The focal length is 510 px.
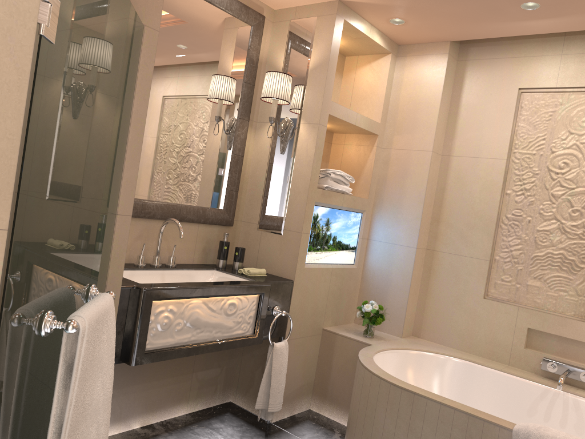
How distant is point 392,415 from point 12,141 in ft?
6.73

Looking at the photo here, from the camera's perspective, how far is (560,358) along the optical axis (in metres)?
2.91

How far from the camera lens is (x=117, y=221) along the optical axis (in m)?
1.70

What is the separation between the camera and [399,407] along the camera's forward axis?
2.34 m

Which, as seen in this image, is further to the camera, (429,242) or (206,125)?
(429,242)

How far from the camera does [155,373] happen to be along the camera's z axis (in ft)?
8.89

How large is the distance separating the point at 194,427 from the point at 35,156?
164 centimetres

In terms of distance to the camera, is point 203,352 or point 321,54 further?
point 321,54

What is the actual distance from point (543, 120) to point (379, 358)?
1.73 metres

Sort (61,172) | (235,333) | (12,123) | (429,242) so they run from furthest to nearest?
(429,242), (235,333), (61,172), (12,123)

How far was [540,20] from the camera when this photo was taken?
9.11 ft

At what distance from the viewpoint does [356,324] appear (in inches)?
139

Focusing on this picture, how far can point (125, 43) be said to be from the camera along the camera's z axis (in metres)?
2.47

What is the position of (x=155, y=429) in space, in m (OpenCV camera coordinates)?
(-0.72, 1.11, 2.68)

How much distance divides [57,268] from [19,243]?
12.9 inches

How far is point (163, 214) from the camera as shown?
273 cm

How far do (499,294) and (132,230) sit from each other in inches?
87.1

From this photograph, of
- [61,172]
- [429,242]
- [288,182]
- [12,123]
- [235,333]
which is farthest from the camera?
[429,242]

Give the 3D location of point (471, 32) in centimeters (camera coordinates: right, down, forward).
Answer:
(109, -114, 309)

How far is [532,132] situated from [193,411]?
2.63 m

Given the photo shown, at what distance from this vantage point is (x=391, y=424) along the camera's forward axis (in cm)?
237

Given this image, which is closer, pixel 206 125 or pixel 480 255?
pixel 206 125

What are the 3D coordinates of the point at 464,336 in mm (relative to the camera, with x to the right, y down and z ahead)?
(1098, 744, 3228)
